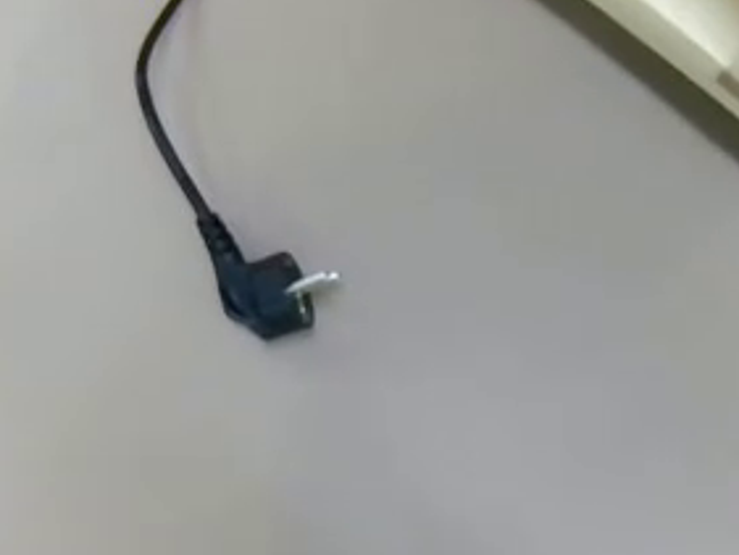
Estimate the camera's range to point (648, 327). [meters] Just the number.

0.434

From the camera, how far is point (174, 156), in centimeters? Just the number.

46.3

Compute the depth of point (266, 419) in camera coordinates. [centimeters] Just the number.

43.2

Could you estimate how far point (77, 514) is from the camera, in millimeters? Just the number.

424

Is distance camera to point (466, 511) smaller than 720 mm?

yes

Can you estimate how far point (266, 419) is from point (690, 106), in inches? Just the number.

10.4

